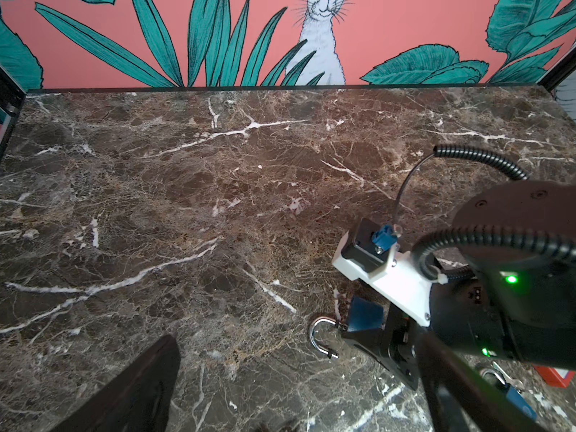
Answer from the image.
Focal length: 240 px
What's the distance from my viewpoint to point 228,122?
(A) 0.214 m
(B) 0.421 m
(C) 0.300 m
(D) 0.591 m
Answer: B
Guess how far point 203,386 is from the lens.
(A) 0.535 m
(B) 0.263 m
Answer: B
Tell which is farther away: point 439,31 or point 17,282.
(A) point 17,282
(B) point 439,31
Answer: B
